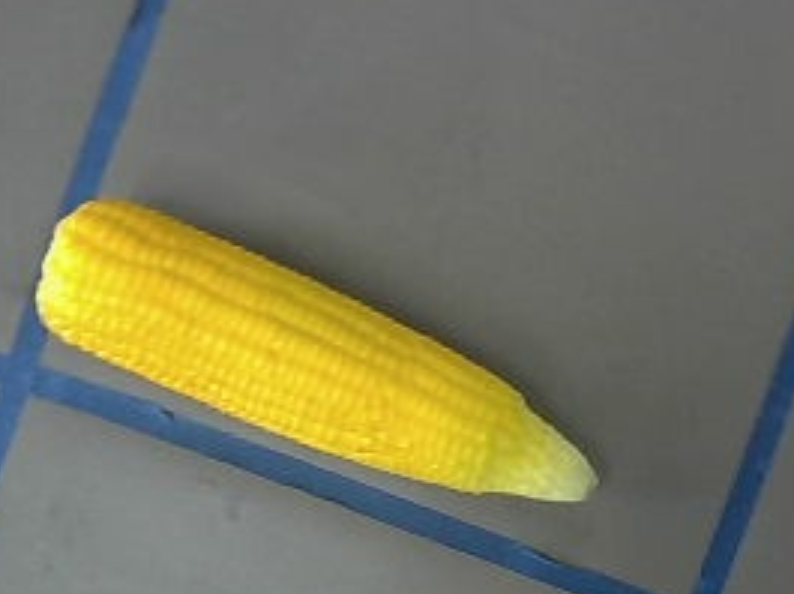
the corn length estimate:
0.184 m
viewer distance to the corn:
0.417 m
width across the corn:
0.048 m
